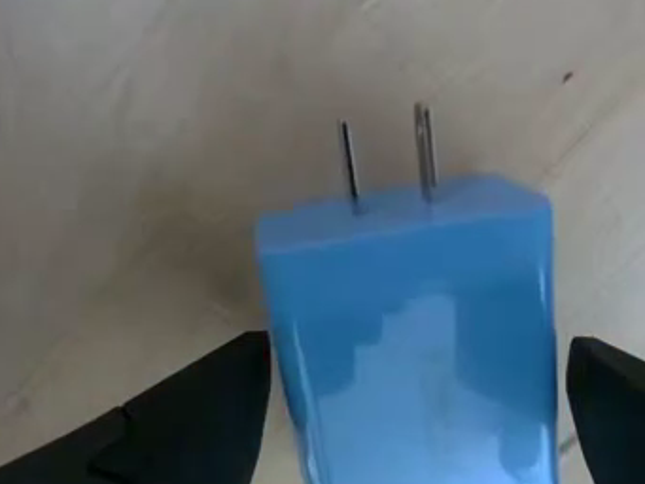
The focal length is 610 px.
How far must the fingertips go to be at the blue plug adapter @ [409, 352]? About 0.016 meters
